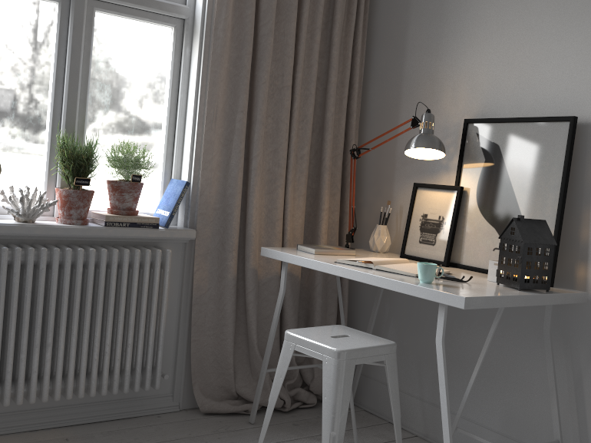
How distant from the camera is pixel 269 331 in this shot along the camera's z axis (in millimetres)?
3146

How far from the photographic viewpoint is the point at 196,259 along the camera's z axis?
2.98 metres

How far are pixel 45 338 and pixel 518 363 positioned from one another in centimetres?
182

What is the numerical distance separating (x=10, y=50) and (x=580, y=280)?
2.31 m

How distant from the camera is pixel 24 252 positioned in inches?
99.3

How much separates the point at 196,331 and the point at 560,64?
1.84 m

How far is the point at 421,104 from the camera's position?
10.3 ft

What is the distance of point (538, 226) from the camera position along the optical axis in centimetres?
236

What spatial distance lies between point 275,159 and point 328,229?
46cm

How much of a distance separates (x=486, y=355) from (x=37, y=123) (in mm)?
2043

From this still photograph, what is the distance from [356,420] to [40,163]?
1812 millimetres

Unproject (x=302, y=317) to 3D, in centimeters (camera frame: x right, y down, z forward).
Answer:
(3, 46, 332)

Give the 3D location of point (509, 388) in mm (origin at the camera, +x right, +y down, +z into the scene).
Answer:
(828, 645, 2721)

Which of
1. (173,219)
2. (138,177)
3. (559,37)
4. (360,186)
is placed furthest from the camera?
(360,186)

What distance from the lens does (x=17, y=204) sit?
2579 mm

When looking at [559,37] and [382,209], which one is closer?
[559,37]

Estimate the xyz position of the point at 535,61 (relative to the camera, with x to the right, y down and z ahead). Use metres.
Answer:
(0.92, -0.62, 2.66)

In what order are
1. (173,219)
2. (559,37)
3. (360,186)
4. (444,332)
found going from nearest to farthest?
1. (444,332)
2. (559,37)
3. (173,219)
4. (360,186)

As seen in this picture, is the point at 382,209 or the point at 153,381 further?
the point at 382,209

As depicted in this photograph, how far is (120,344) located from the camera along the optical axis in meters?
2.75

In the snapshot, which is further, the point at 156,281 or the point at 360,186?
the point at 360,186

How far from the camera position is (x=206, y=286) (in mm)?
3022

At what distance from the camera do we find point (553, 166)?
2528mm
